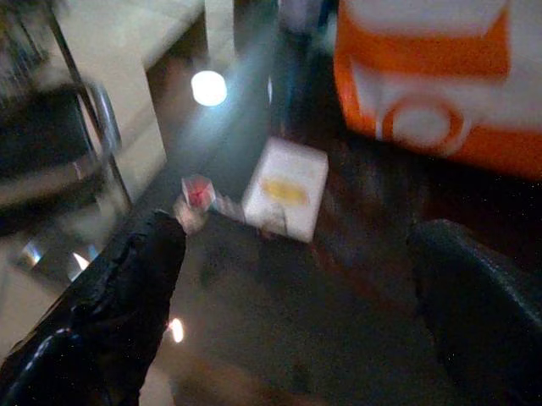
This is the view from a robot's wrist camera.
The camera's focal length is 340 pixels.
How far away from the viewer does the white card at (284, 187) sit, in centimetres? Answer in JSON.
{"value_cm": 27.8}
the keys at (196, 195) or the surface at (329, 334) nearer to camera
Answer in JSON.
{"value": "surface at (329, 334)"}
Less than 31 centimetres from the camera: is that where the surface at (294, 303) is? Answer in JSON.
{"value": true}
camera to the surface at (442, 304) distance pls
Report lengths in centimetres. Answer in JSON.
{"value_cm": 8.1}
